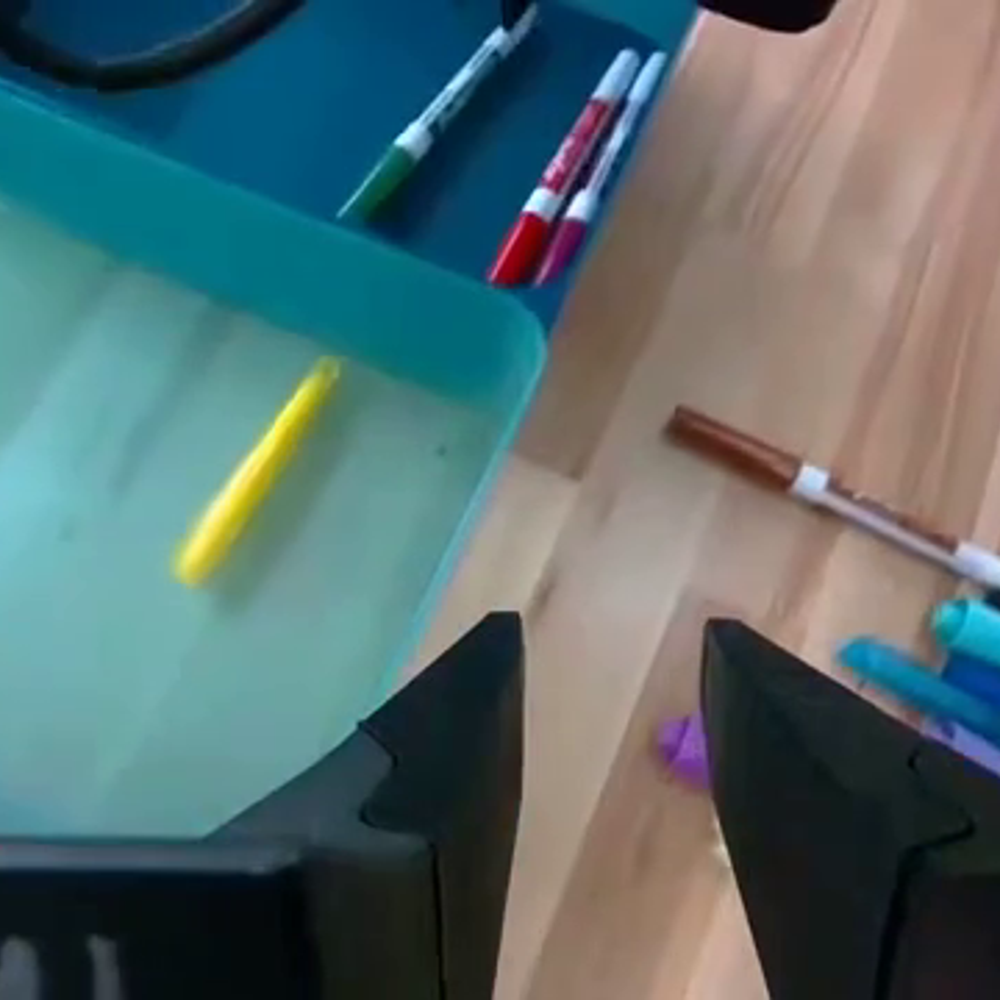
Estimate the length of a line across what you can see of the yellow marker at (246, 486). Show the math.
Actual size ≈ 8.8 cm
Edge pixels: (184, 581), (333, 356)
Size in the image = √((333 - 184)² + (581 - 356)²) = 270 px
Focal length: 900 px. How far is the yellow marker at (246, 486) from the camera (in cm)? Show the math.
Distance from the camera = focal length · actual size / size in the image = 900 · 8.8 / 270 = 29.3 cm
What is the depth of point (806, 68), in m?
0.375
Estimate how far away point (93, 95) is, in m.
0.337
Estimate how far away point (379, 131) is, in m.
0.343
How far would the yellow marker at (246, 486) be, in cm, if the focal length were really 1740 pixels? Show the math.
Distance from the camera = focal length · actual size / size in the image = 1740 · 8.8 / 270 = 56.7 cm
